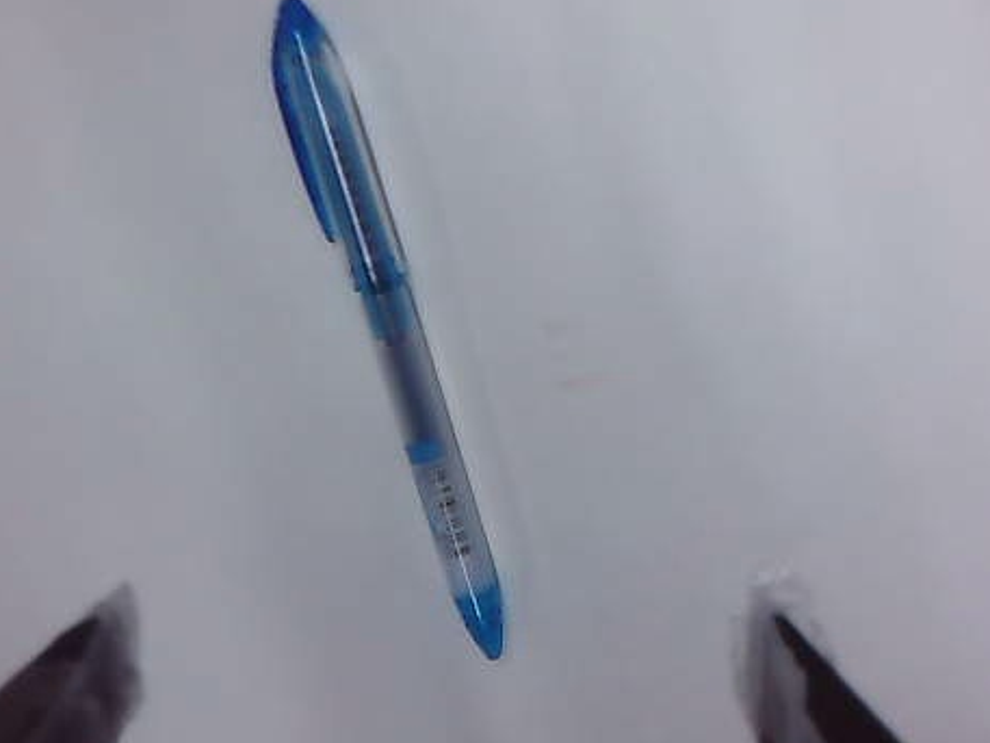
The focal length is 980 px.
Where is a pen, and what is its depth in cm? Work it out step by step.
Location: (388, 319)
Edges: (283, 0), (501, 655)
Span in the image = √((501 − 283)² + (655 − 0)²) = 690 px
Physical span ≈ 15.5 cm
Depth = focal length × physical span / span in the image = 980 × 15.5 / 690 = 22.0 cm
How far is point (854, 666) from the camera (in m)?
0.227
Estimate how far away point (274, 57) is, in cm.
21.7
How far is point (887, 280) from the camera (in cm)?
22.2
